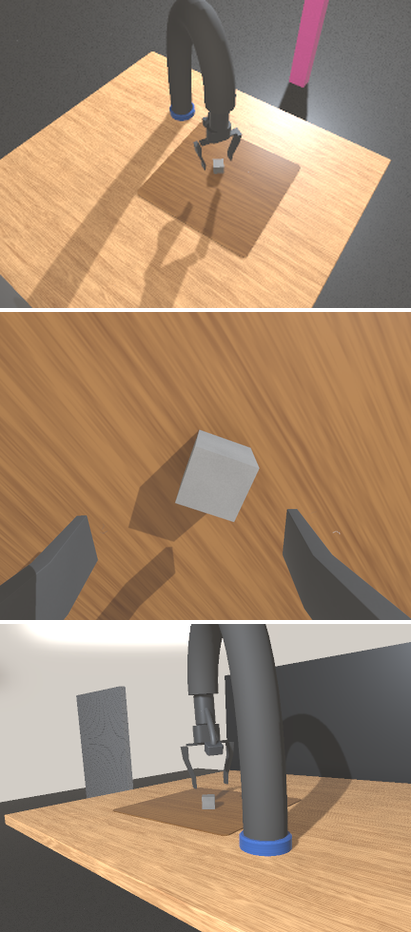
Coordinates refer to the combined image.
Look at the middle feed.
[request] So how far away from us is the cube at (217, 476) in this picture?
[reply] 0.121 metres.
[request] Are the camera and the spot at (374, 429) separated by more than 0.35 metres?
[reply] No.
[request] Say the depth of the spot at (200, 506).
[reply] 0.127 metres.
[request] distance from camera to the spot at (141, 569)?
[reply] 0.185 metres.
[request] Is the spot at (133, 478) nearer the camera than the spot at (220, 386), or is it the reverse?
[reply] The spot at (220, 386).
